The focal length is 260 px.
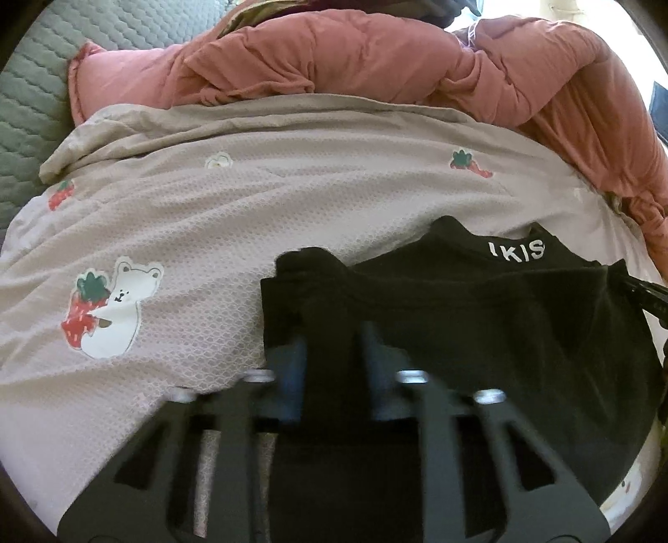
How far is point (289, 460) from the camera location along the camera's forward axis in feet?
0.280

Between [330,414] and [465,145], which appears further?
[465,145]

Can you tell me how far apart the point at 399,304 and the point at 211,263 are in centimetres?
12.5

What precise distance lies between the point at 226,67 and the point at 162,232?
0.263m

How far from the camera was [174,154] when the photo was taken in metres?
0.249

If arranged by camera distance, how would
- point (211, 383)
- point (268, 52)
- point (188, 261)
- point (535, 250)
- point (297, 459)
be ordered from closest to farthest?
point (297, 459) < point (211, 383) < point (188, 261) < point (535, 250) < point (268, 52)

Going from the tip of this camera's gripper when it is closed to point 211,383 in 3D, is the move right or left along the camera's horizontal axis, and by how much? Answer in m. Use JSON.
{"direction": "left", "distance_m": 0.063}

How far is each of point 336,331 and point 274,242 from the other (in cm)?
8.5

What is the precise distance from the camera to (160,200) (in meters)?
0.191

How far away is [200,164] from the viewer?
0.795ft

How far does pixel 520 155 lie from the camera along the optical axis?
1.098ft

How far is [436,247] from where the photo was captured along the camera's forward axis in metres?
0.178

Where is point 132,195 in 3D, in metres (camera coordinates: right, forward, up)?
(-0.199, 0.190, 0.071)

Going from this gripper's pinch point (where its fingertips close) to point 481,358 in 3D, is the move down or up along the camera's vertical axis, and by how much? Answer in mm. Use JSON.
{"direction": "down", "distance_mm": 20}

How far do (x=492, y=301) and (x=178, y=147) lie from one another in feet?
1.201

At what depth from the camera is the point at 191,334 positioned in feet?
0.418

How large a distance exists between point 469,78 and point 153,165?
480mm

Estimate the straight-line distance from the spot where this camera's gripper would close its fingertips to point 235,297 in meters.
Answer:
0.063

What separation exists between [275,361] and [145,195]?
8.31 inches

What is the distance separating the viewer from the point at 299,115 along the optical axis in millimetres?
302

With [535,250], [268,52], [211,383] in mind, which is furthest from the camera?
[268,52]

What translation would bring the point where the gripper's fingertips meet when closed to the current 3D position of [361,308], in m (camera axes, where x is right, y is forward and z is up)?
(0.015, 0.008, 0.012)

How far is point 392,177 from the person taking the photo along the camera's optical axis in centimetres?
23.2

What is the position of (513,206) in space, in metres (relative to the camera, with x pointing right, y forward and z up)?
(0.204, 0.235, 0.068)

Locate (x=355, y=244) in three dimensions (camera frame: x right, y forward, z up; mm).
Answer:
(15, 180, 15)

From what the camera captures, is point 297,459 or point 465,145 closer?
point 297,459

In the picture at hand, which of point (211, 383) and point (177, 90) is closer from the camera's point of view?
point (211, 383)
